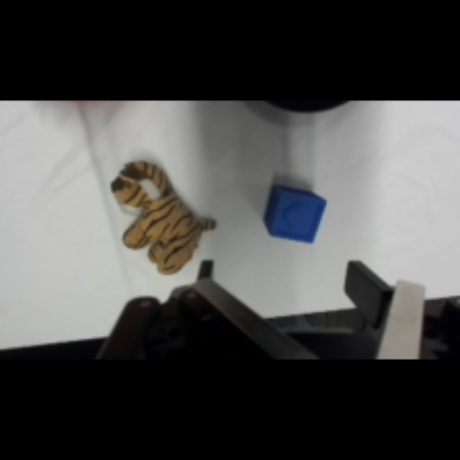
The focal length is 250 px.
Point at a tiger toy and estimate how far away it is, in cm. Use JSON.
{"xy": [159, 220], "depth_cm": 28.5}
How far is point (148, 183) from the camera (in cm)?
27.7
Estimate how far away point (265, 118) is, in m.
0.303
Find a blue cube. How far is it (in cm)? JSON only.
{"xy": [294, 212], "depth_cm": 28.6}
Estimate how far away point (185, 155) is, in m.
0.313
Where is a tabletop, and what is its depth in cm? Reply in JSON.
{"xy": [62, 257], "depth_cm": 35.0}
